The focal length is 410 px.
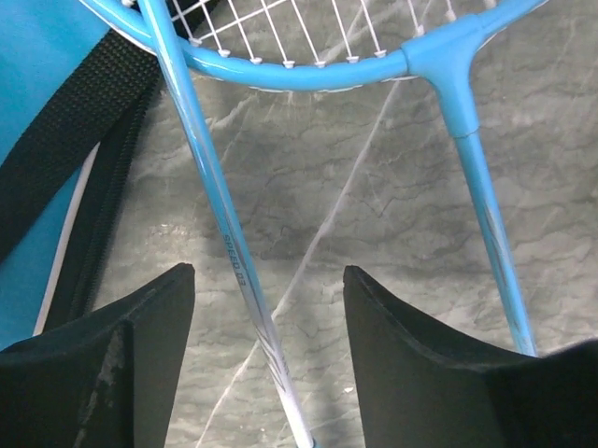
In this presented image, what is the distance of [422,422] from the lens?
0.213ft

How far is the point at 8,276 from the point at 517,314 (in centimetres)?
19.4

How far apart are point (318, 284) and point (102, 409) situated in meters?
0.106

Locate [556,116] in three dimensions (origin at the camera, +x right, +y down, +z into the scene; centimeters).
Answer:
(9.0, -3.8, 14.4)

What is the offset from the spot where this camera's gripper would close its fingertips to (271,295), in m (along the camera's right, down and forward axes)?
(0.000, 0.012, 0.021)

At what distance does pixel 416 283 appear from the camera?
0.168 metres

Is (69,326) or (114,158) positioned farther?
(114,158)

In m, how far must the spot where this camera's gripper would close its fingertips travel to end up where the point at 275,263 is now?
0.016

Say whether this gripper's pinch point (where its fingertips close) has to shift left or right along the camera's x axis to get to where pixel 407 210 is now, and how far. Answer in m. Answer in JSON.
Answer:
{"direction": "right", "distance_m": 0.053}

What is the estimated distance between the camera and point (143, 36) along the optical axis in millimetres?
115

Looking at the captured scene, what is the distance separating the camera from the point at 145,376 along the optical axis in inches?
3.68

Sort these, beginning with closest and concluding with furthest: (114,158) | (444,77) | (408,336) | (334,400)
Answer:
(408,336)
(444,77)
(114,158)
(334,400)

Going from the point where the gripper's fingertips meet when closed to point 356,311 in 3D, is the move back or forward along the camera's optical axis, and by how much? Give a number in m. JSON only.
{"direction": "back", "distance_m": 0.033}

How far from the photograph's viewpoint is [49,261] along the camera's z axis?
0.151 meters

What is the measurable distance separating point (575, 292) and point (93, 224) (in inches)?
7.61

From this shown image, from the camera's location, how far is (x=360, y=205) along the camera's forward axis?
0.510ft

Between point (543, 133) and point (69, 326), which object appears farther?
point (543, 133)

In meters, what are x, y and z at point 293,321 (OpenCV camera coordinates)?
(-0.002, 0.042, 0.175)

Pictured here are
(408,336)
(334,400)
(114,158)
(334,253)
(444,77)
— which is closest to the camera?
(408,336)

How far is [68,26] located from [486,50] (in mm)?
134

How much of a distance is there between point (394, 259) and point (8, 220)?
0.147 meters

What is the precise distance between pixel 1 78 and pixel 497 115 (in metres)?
0.167

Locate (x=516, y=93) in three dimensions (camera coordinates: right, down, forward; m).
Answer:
(0.074, -0.045, 0.141)

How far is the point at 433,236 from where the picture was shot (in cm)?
16.0

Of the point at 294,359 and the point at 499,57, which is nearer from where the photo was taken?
the point at 499,57

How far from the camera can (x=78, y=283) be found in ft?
0.517

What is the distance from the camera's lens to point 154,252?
6.39 inches
